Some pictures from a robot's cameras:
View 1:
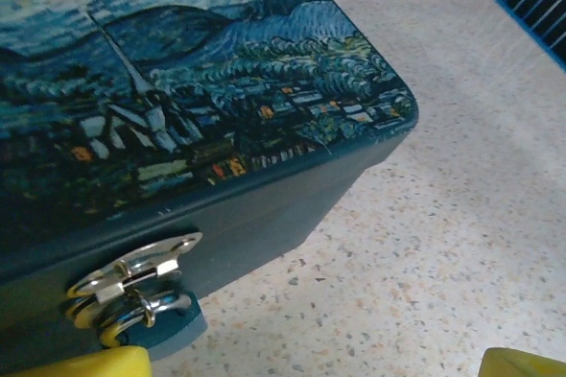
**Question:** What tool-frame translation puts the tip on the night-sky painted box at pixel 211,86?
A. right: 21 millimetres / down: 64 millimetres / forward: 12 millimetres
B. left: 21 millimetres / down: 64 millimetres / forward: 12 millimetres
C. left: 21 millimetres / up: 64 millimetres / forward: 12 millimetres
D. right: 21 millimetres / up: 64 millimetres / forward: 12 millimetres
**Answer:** C

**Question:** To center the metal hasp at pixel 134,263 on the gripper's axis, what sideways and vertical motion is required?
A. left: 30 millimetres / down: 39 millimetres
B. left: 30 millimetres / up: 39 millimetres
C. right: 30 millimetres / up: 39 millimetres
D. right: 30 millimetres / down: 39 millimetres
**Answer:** B

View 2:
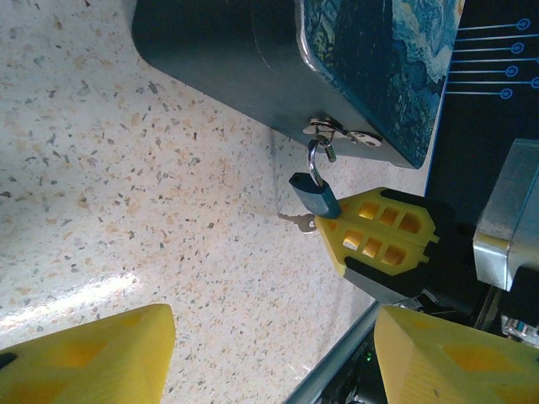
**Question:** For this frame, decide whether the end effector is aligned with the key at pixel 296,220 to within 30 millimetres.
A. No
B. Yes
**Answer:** A

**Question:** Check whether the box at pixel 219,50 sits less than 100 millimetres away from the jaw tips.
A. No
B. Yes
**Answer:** B

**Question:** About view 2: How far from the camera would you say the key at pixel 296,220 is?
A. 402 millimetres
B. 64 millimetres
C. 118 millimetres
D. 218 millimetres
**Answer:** D

